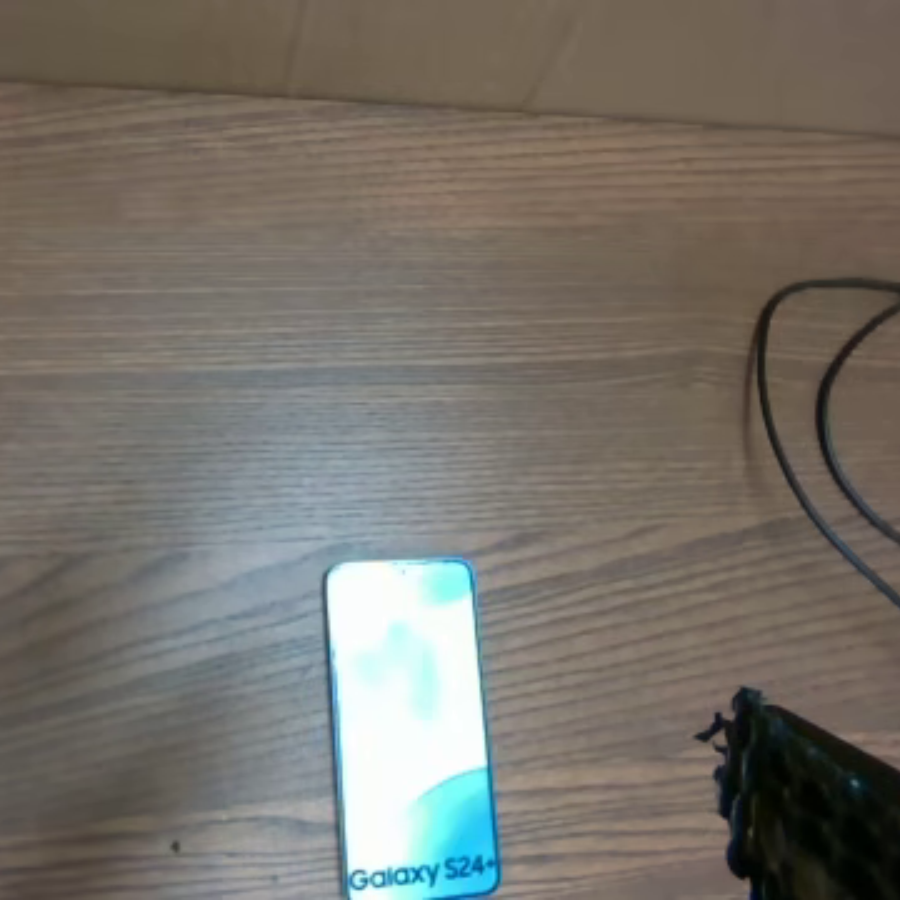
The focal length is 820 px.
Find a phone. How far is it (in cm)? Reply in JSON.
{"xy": [346, 731], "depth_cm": 38.1}
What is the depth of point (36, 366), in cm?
39.8
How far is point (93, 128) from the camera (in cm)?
43.2
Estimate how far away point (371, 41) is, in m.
0.424
